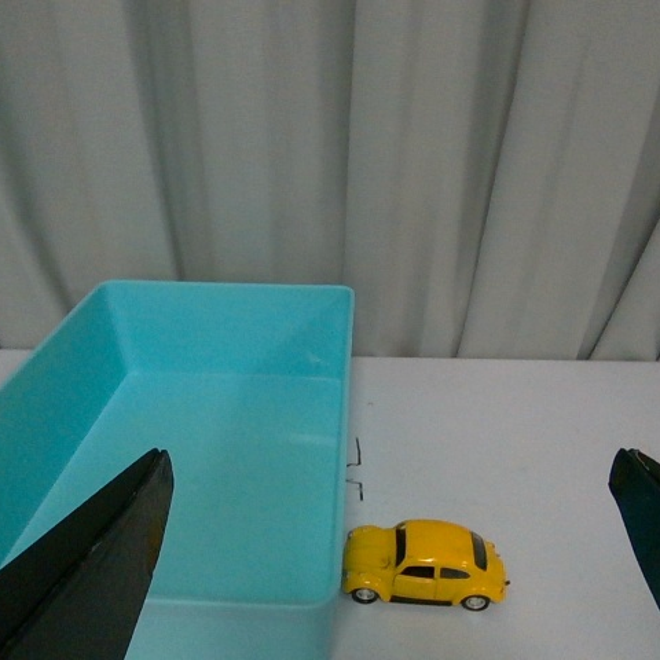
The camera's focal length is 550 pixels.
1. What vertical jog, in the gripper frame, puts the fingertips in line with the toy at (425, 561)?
Go 21.7 centimetres down.
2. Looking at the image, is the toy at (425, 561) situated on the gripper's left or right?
For the toy at (425, 561), it's right.
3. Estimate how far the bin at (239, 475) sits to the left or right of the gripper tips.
8.5 centimetres to the left or so.
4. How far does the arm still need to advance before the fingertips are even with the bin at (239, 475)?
Roughly 25.1 centimetres ahead of the tips.
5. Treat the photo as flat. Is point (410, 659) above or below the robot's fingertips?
Point (410, 659) appears below the robot's fingertips in the photo.
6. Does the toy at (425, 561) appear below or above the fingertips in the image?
The toy at (425, 561) appears below the fingertips in the image.
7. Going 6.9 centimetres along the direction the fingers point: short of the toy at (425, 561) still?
yep
